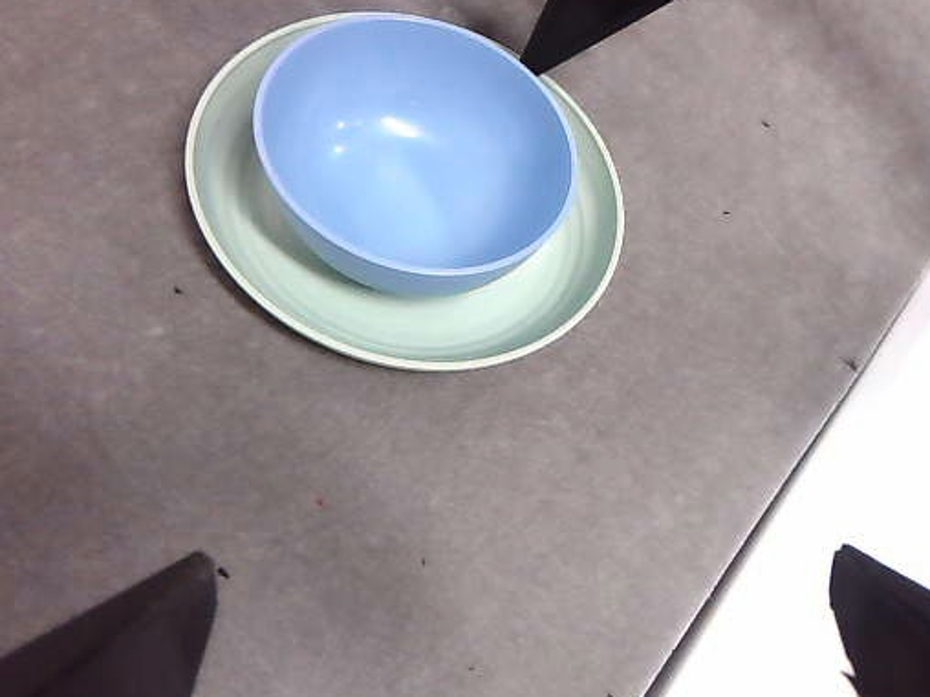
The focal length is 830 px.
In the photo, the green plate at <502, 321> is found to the left of the gripper.
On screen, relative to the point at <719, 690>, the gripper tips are higher.
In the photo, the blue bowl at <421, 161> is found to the left of the gripper.
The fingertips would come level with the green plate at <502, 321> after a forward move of 26 centimeters.
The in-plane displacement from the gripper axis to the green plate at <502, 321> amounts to 1 centimeter left and 4 centimeters down.
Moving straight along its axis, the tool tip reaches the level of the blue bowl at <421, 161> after 31 centimeters.
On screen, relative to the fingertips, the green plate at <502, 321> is higher.
